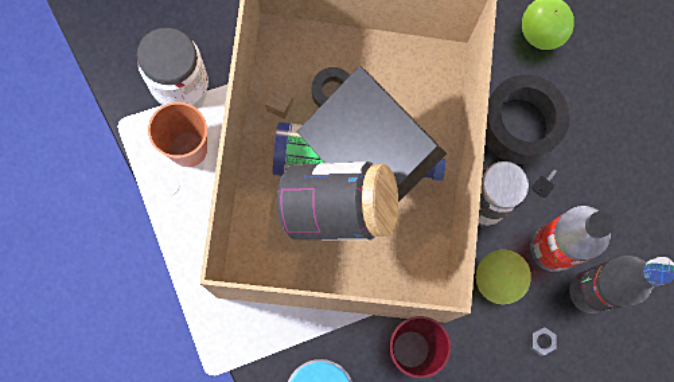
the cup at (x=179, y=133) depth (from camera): 1092 mm
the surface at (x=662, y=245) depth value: 1087 mm
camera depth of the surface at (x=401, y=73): 1125 mm
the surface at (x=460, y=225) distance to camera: 1001 mm
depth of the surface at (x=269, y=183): 1084 mm
